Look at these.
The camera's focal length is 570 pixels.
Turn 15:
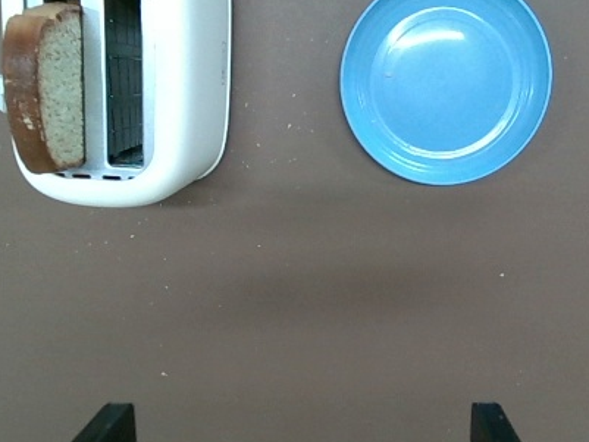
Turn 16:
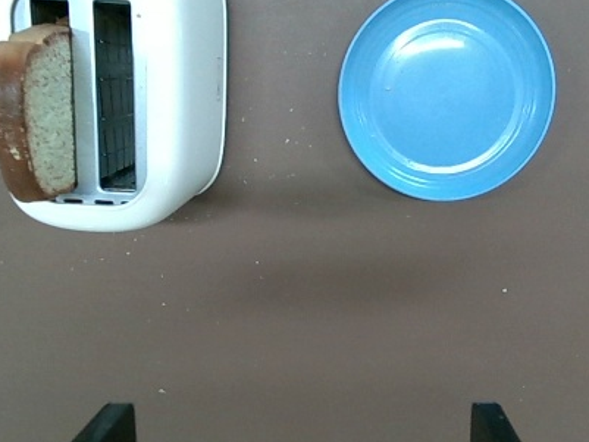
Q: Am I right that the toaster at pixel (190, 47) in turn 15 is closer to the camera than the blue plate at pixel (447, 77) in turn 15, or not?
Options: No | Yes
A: Yes
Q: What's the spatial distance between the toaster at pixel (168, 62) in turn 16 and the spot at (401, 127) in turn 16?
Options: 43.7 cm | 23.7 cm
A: 23.7 cm
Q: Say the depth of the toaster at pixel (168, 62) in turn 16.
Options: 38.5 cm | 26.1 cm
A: 38.5 cm
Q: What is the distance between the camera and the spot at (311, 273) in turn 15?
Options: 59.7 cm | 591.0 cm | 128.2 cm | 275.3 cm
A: 59.7 cm
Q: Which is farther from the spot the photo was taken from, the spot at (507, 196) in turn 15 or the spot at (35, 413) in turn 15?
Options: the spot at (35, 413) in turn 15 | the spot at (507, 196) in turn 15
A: the spot at (35, 413) in turn 15
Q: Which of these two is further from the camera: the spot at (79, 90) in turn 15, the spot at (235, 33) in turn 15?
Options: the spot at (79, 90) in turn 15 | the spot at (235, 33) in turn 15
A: the spot at (235, 33) in turn 15
